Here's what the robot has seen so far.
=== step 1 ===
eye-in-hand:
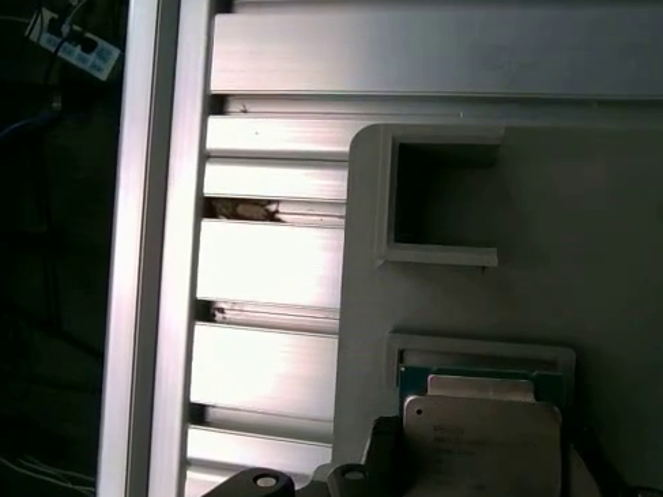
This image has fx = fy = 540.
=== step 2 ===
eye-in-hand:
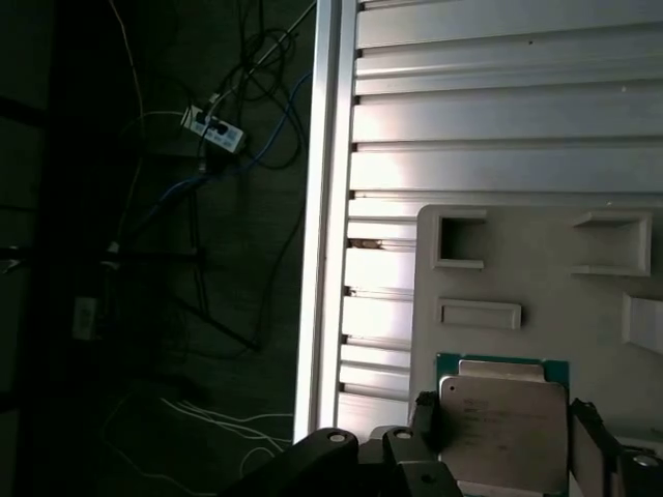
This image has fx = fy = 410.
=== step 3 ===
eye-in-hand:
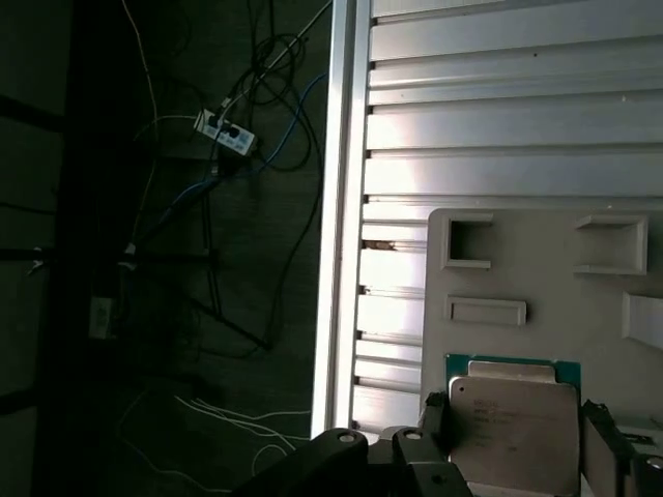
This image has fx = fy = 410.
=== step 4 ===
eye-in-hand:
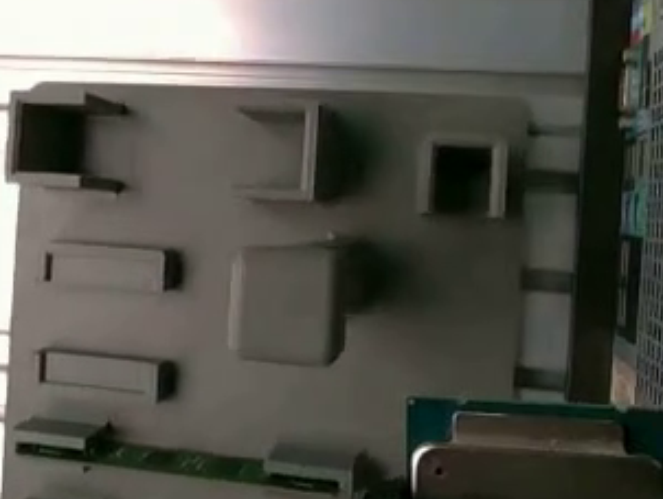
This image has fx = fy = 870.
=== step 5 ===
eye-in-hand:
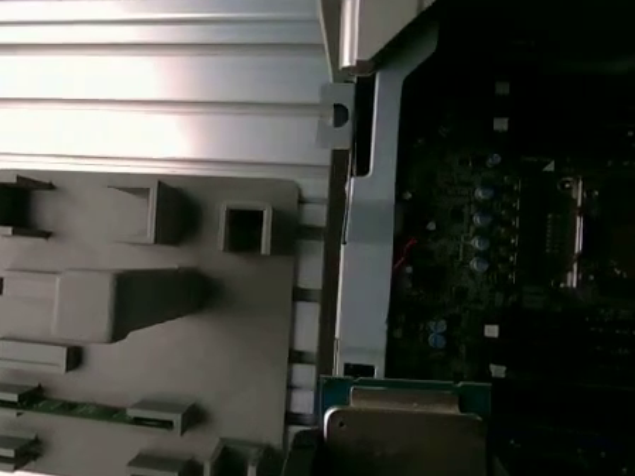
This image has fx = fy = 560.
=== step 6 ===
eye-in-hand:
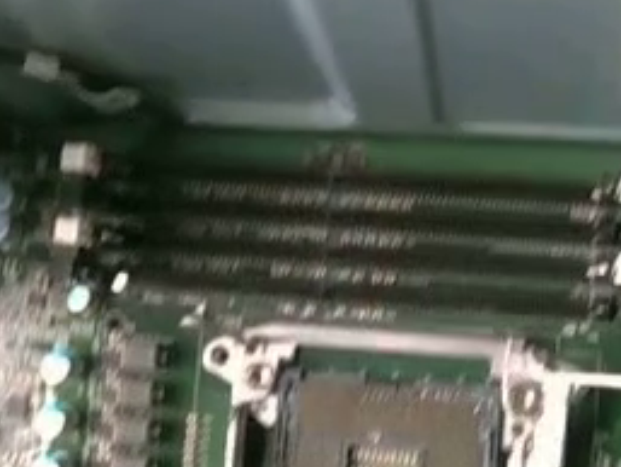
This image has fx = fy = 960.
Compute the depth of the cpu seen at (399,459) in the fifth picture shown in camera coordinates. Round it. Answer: 5 inches.
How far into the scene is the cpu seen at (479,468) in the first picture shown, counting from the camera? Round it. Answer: I'd say 5 inches.
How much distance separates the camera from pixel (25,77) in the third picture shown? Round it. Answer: That's 50 inches.
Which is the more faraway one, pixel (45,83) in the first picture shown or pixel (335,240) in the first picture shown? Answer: I'd go with pixel (45,83) in the first picture shown.
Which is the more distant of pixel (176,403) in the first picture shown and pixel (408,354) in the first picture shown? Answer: That would be pixel (176,403) in the first picture shown.
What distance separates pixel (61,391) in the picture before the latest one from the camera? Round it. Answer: About 13 inches from the camera.
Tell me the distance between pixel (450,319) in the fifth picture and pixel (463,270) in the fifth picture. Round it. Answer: Approximately 1 inch.
